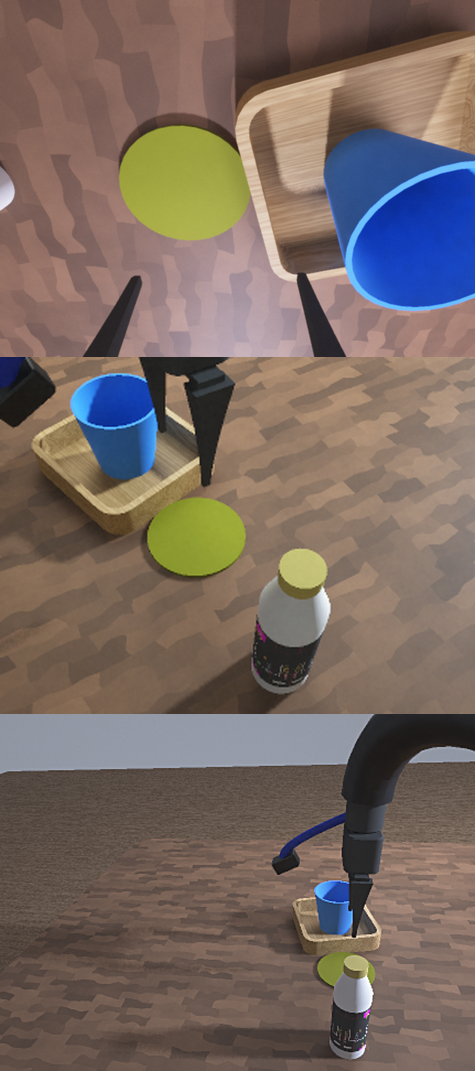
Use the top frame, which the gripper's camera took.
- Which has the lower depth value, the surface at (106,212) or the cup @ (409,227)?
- the cup @ (409,227)
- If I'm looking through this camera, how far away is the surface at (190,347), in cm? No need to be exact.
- 31 cm
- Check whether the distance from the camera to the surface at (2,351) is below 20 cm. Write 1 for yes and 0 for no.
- 0
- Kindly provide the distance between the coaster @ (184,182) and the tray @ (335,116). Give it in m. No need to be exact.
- 0.12 m
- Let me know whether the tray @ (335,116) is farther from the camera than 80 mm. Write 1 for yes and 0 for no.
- 1
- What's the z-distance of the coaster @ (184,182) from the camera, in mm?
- 203 mm
